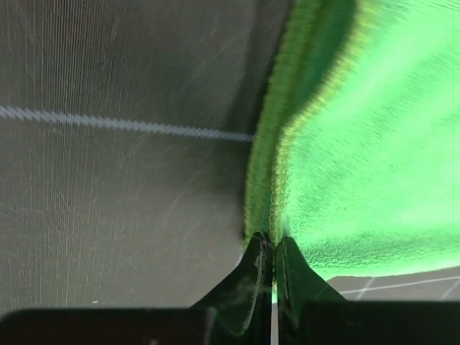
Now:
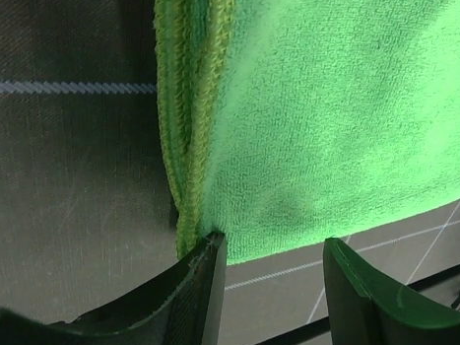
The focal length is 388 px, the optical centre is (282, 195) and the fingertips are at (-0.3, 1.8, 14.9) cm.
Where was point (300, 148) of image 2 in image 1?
[358, 198]
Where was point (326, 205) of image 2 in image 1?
[367, 246]
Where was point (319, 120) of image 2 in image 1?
[379, 177]
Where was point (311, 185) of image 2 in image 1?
[355, 229]
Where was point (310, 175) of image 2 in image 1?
[357, 221]
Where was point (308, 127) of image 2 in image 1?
[369, 181]
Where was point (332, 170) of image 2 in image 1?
[376, 219]
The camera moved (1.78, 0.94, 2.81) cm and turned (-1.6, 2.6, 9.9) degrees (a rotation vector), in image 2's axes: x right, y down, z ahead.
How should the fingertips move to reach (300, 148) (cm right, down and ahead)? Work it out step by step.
Match in image 1: (358, 198)
Lens distortion: small
Without the rotation = (358, 198) rotated by (1.6, -2.6, -9.9) degrees = (338, 176)
Shift in x = 338 − 300 = 38 px
Pixels from centre = 338 − 282 = 56 px
Depth = (focal length × move right − pixels from centre × move ahead) ÷ shift = (388 × 1.78 − 56 × 2.81) ÷ 38 = (690.64 − 157.36) ÷ 38 = 533.28 ÷ 38 = 14.0 cm
Right of the camera = (x − centre x) × depth ÷ focal length = (300 − 282) × 14.0 ÷ 388 = 0.6 cm
Down from the camera = (y − centre y) × depth ÷ focal length = (148 − 195) × 14.0 ÷ 388 = -1.7 cm
Offset = (right, down, depth) − fingertips = (0.6, -1.7, 14.0) − (-0.3, 1.8, 14.9) = (0.9, -3.5, -0.9) cm
Between the fingers? no
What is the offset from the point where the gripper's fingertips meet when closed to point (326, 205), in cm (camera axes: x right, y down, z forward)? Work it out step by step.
Match in image 1: (367, 246)
Lens distortion: small
Without the rotation = (367, 246) rotated by (1.6, -2.6, -9.9) degrees = (355, 221)
Shift in x = 355 − 326 = 29 px
Pixels from centre = 355 − 282 = 73 px
Depth = (focal length × move right − pixels from centre × move ahead) ÷ shift = (388 × 1.78 − 73 × 2.81) ÷ 29 = (690.64 − 205.13) ÷ 29 = 485.51 ÷ 29 = 16.7 cm
Right of the camera = (x − centre x) × depth ÷ focal length = (326 − 282) × 16.7 ÷ 388 = 1.9 cm
Down from the camera = (y − centre y) × depth ÷ focal length = (205 − 195) × 16.7 ÷ 388 = 0.4 cm
Offset = (right, down, depth) − fingertips = (1.9, 0.4, 16.7) − (-0.3, 1.8, 14.9) = (2.2, -1.4, 1.8) cm
Between the fingers? no
